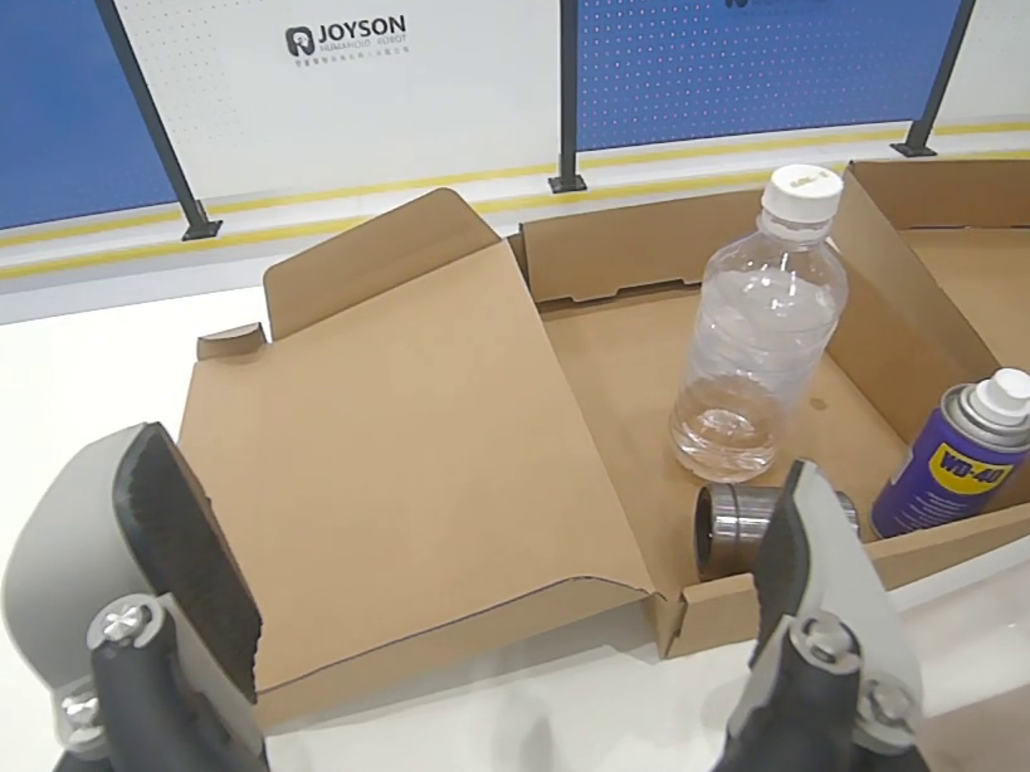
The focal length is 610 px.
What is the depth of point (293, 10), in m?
1.859
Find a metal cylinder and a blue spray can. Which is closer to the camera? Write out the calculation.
Metal cylinder: at (731, 514), depth ≈ 29.7 cm
Blue spray can: at (982, 426), depth ≈ 26.3 cm
Comparison: 26.3 < 29.7
Closer to the camera: blue spray can
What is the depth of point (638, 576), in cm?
26.1
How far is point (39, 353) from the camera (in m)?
0.517
